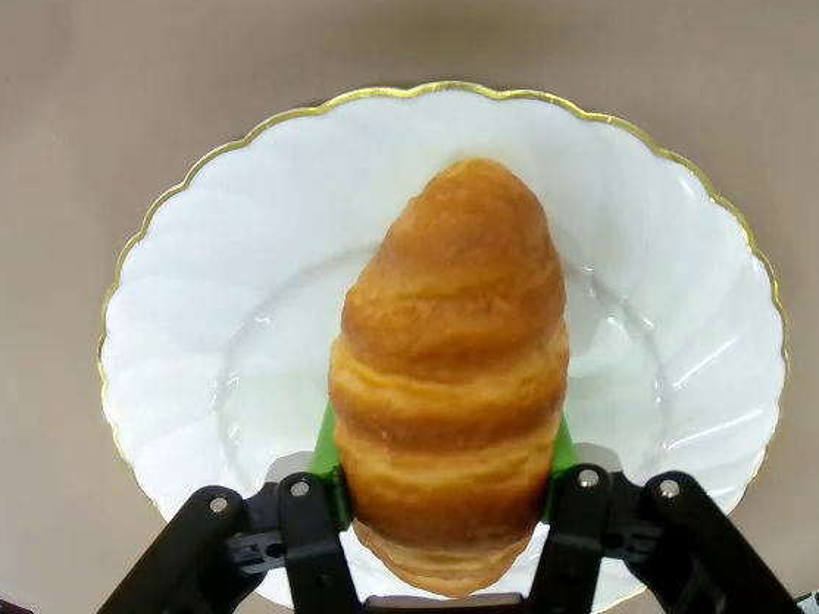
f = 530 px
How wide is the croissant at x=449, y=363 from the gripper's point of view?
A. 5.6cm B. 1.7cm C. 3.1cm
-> A
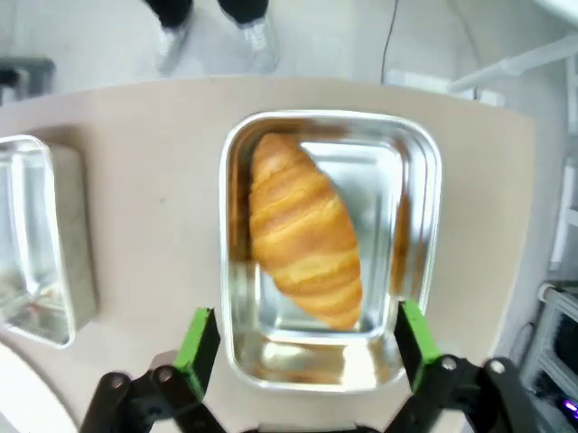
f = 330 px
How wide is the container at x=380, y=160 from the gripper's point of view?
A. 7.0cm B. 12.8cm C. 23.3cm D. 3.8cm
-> B
